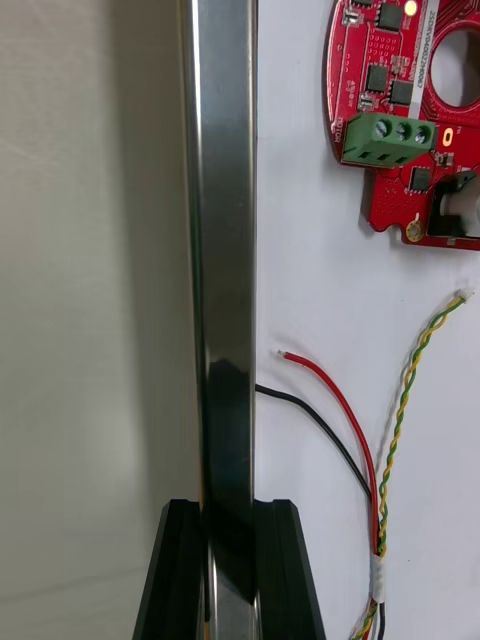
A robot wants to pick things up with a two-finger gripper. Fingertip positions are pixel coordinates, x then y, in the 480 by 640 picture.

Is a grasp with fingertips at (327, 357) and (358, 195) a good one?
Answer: No

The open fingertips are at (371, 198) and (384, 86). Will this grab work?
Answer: Yes

